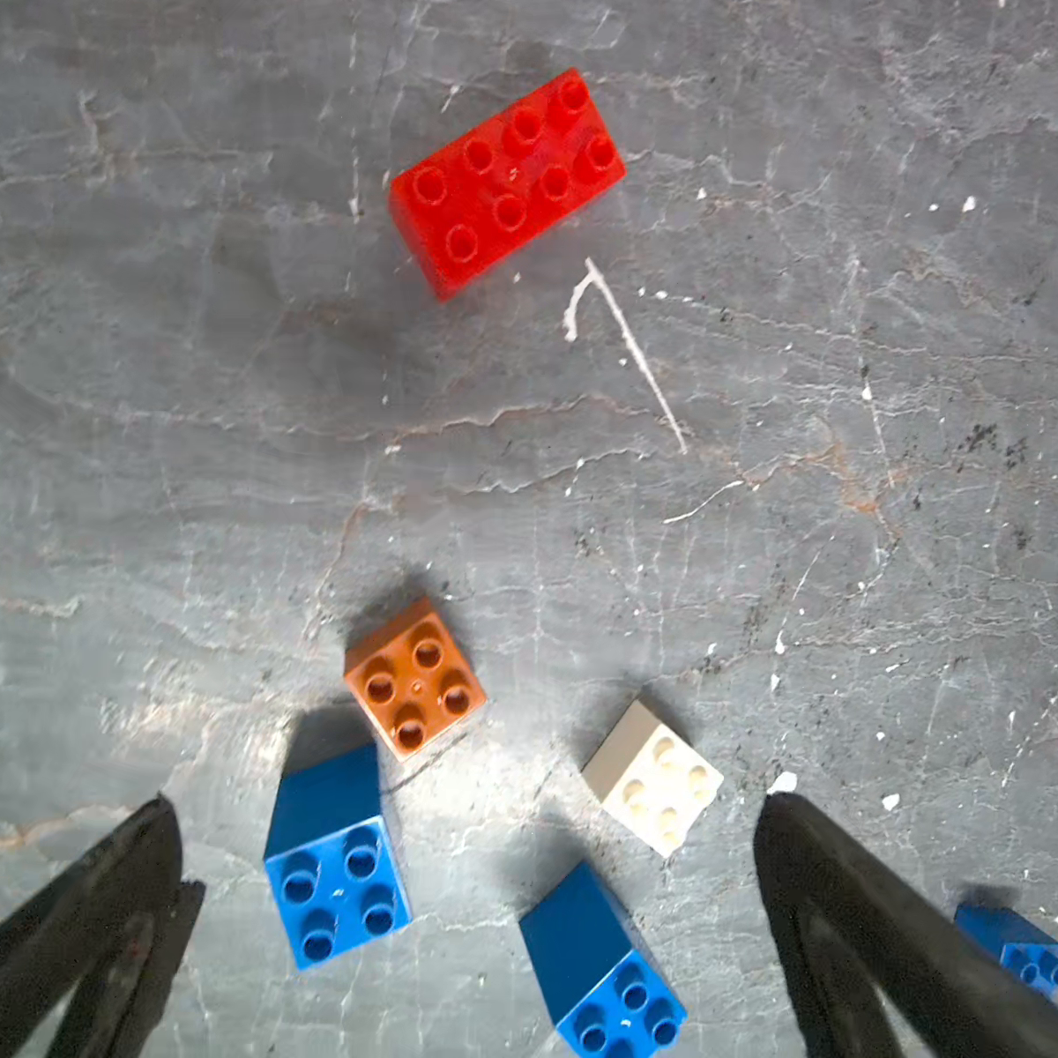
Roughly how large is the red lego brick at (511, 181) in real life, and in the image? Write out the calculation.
True span ≈ 6.6 cm
Edges: (408, 246), (604, 123)
Apparent span = √((604 - 408)² + (246 - 123)²) = 231 px
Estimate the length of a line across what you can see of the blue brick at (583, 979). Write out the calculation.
True span ≈ 3.4 cm
Edges: (545, 1003), (642, 944)
Apparent span = √((642 - 545)² + (1003 - 944)²) = 114 px
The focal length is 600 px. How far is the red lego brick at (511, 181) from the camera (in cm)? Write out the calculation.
Depth = focal length · true span / apparent span = 600 · 6.6 / 231 = 17.1 cm
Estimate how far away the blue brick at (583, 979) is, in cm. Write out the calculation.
Depth = focal length · true span / apparent span = 600 · 3.4 / 114 = 17.9 cm
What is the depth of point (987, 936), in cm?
23.8
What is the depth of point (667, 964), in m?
0.22
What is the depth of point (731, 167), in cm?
20.1
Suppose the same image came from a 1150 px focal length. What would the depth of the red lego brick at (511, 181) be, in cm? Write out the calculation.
Depth = focal length · true span / apparent span = 1150 · 6.6 / 231 = 32.9 cm
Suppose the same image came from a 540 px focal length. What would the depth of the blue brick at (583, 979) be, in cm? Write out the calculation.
Depth = focal length · true span / apparent span = 540 · 3.4 / 114 = 16.1 cm
